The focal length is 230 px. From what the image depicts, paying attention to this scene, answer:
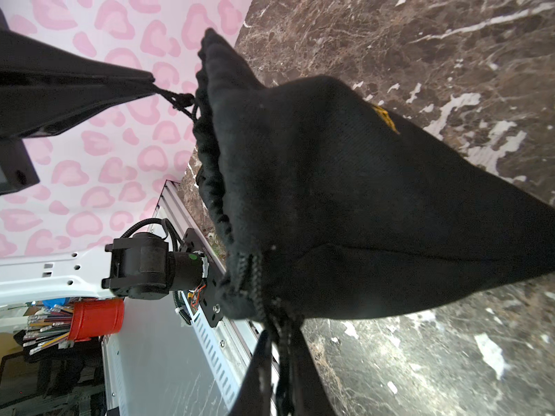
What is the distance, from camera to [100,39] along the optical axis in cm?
46.1

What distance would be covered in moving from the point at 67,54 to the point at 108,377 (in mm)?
862

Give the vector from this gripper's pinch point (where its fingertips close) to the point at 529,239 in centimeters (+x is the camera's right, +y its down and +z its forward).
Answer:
(15.3, -3.3, 4.6)

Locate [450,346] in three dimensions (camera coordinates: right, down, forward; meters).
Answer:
(0.141, 0.105, 0.188)

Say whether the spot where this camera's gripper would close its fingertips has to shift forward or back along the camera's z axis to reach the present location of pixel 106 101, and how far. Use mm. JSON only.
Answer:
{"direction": "forward", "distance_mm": 41}

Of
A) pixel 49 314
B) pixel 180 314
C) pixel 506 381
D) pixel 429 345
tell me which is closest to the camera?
pixel 506 381

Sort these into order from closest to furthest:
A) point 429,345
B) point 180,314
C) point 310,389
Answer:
1. point 310,389
2. point 429,345
3. point 180,314

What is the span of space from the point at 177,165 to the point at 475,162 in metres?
0.642

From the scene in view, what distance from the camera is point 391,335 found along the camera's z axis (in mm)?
217

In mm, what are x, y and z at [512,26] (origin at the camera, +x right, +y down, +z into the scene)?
(200, -145, 198)

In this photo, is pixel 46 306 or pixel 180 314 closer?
pixel 180 314

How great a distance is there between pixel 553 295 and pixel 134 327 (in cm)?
76.9

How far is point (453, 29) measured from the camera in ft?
0.746

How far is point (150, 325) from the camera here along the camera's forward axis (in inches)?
21.94

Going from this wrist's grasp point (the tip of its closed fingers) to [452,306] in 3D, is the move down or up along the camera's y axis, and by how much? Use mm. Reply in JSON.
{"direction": "down", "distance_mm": 25}

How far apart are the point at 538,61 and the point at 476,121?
0.053 m

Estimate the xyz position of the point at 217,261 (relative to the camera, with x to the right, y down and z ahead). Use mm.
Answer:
(-109, 91, 426)

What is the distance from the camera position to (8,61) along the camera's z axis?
0.107 meters

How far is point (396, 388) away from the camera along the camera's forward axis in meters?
0.208

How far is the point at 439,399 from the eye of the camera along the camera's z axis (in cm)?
18.7

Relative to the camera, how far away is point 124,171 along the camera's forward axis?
1.921 feet

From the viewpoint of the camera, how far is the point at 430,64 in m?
0.236

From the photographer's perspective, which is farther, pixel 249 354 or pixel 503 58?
pixel 249 354

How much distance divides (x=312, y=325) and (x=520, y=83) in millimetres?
287

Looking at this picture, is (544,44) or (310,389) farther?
(544,44)

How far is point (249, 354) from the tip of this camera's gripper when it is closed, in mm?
286

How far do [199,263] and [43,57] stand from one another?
34.5cm
